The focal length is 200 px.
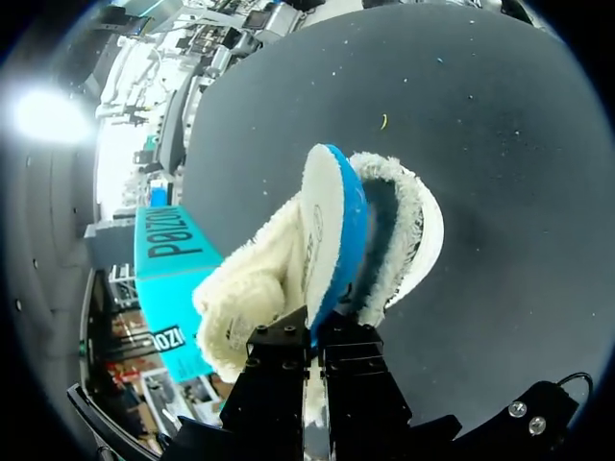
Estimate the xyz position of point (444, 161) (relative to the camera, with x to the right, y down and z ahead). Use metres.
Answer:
(0.080, -0.045, 0.099)

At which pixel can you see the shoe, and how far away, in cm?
(404, 231), 7.7 cm

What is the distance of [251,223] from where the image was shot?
0.805ft

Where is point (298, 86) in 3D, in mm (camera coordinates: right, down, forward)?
(-16, -160, 174)

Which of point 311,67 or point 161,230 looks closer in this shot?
point 311,67

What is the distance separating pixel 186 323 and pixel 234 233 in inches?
7.24

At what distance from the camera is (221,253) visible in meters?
0.324

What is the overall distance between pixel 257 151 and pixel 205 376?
225.8 centimetres

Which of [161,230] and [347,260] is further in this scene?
[161,230]

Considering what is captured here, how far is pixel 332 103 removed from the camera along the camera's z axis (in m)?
0.149

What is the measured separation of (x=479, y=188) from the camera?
0.086 meters

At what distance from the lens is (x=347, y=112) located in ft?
0.462

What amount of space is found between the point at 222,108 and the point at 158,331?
425mm

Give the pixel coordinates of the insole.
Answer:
(329, 226)

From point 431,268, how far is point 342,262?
0.077 metres

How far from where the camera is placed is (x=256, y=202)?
0.772ft

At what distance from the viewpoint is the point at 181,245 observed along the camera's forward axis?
31.7 cm

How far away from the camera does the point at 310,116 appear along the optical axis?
166 millimetres

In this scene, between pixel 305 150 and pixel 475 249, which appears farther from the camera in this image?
pixel 305 150
